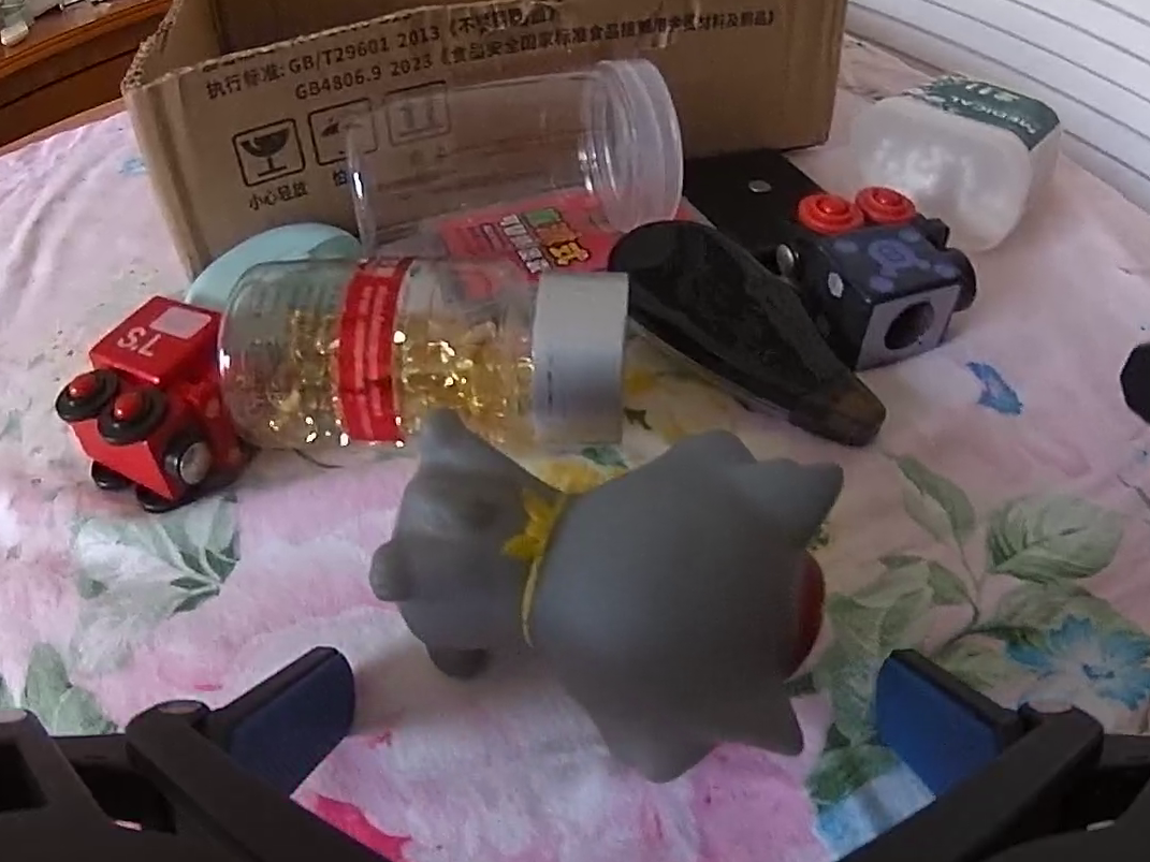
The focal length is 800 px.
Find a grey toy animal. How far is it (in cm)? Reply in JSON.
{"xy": [669, 587], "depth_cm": 12.1}
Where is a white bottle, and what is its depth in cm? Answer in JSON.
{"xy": [974, 150], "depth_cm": 24.0}
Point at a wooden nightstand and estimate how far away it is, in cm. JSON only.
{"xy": [67, 69], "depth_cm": 79.8}
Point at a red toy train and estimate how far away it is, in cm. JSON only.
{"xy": [150, 422], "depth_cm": 16.0}
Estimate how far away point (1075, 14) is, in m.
0.398
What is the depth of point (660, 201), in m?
0.217
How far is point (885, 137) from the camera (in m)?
0.258
